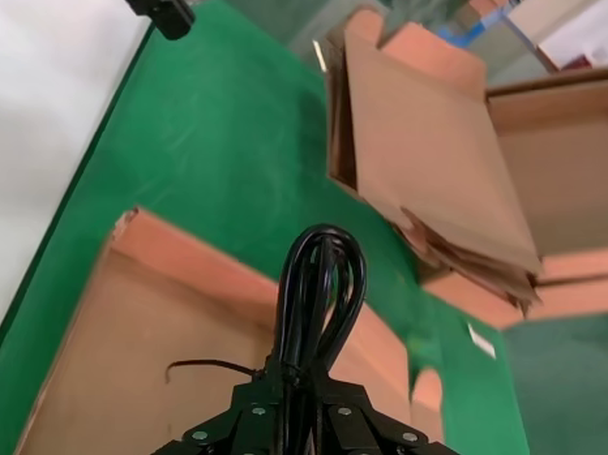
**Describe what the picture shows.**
A gripper holds a bundled black cable above a green surface with open cardboard boxes on it.

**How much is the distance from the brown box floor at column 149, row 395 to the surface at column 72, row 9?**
39.4 cm

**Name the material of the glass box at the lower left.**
It's cardboard, not glass.

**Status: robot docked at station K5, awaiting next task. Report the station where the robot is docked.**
The robot is docked at station K5.

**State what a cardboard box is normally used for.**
Storing or shipping items.

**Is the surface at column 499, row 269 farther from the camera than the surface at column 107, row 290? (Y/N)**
Y

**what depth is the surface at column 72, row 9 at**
50.6 cm

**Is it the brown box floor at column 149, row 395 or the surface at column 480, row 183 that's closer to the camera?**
The brown box floor at column 149, row 395

